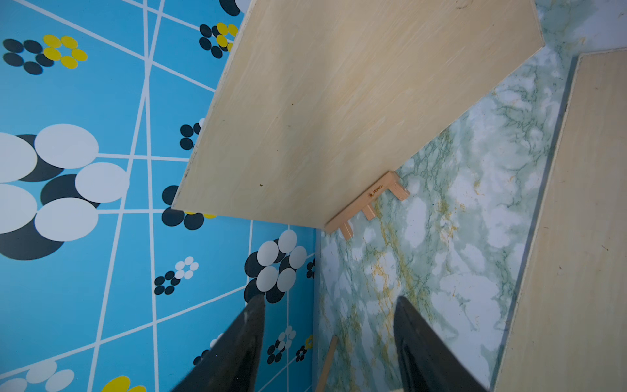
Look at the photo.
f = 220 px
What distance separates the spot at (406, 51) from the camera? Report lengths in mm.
225 millimetres.
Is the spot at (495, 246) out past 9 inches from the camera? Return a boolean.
True
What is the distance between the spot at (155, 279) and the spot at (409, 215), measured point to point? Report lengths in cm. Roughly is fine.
45 centimetres.
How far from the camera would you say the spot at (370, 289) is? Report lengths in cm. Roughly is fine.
46 centimetres.
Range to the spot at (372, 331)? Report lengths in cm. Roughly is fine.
46 centimetres.
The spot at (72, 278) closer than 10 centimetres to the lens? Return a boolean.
False
